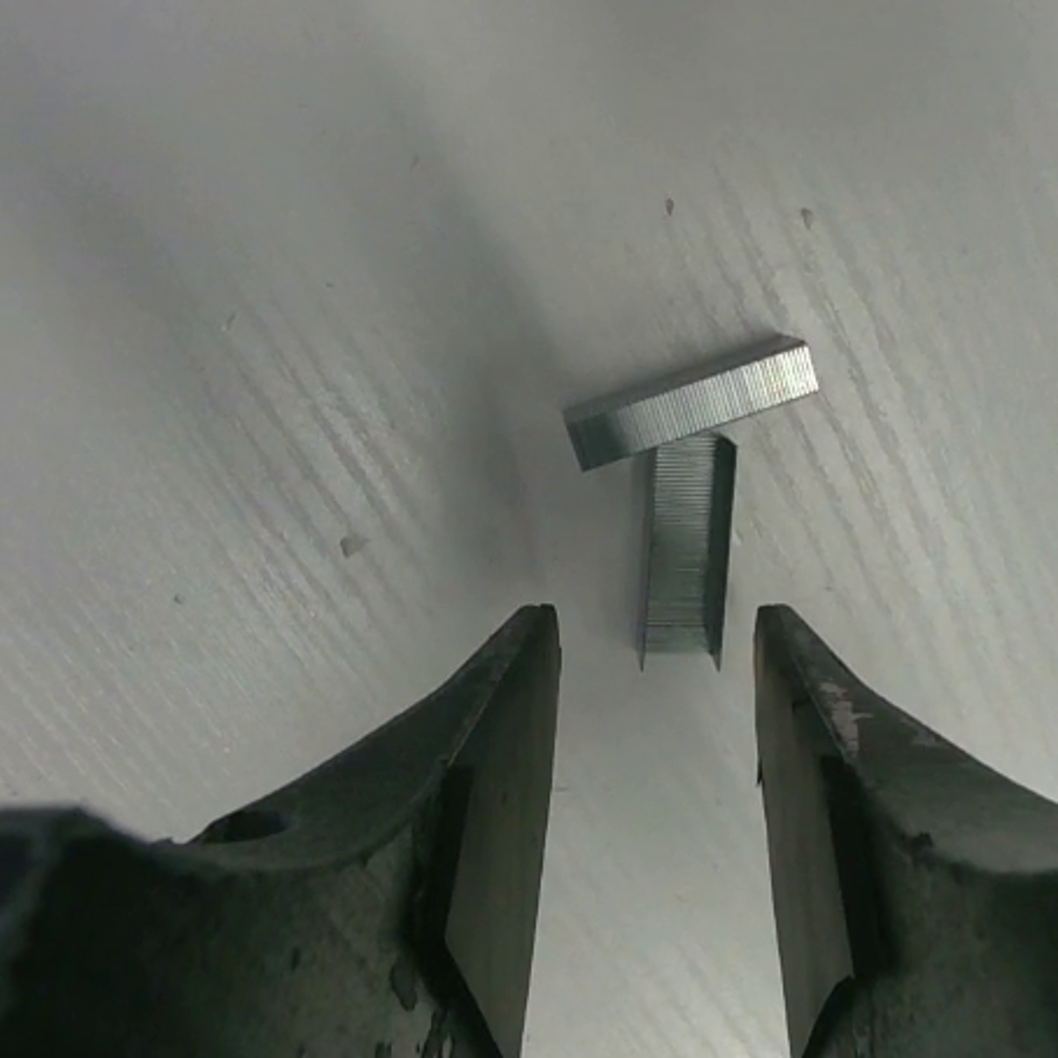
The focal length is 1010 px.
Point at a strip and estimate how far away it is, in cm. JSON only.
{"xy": [758, 381], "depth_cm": 14.6}
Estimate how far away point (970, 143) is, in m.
0.15
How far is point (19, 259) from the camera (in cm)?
14.0
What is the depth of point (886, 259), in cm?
15.5
